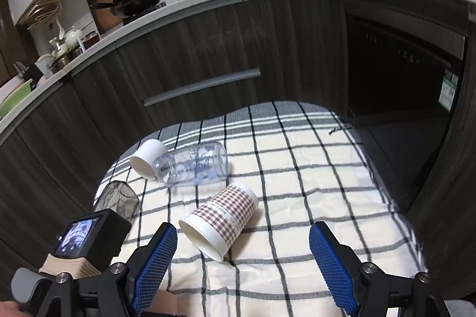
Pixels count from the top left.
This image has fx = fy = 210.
If I drag the checked paper cup at [223, 217] straight toward the white cup at [148, 156], which way does it move in the image, right or left?
Options: left | right
-> left
Scanning upward from the bottom edge of the image, which of the checked paper cup at [223, 217] or the white cup at [148, 156] do you hit last?
Options: the white cup | the checked paper cup
-> the white cup
If a banner gradually covered the image from the bottom up, which of the checked paper cup at [223, 217] or the white cup at [148, 156] would be hidden first?
Options: the white cup | the checked paper cup
-> the checked paper cup
Tapping the checked paper cup at [223, 217] on its left side as the camera sees it: will that move the checked paper cup at [223, 217] away from the white cup at [148, 156]?
Options: yes | no
-> yes
If the gripper always grabs whichever remaining object is closest to the camera, would it grab the white cup at [148, 156] later than the checked paper cup at [223, 217]?
Options: yes | no
-> yes
If a depth map placed the white cup at [148, 156] at the distance where the checked paper cup at [223, 217] really is, would the mapped distance for the white cup at [148, 156] be too high or too low?
Options: too high | too low
-> too low
